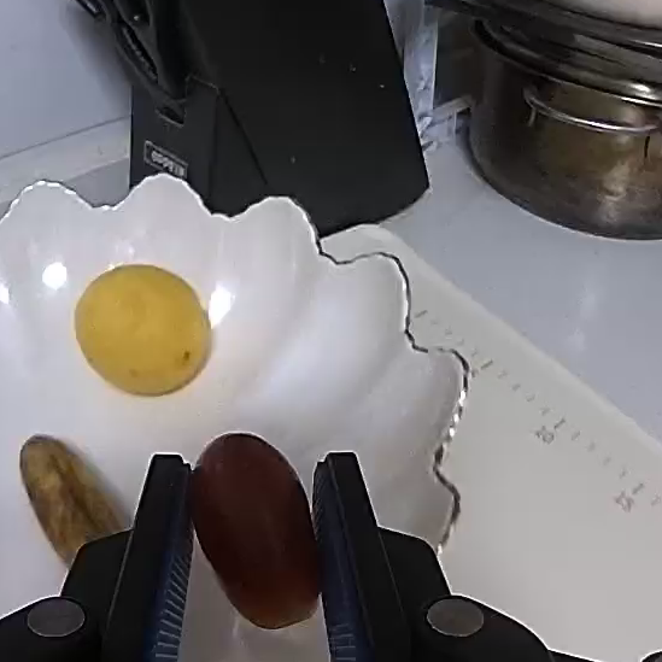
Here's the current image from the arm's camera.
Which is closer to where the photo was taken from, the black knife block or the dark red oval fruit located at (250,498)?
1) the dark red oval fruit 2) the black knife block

1)

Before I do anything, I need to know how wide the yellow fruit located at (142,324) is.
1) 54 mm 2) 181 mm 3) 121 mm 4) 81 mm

1)

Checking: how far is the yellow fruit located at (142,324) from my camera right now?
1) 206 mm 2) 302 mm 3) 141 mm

2)

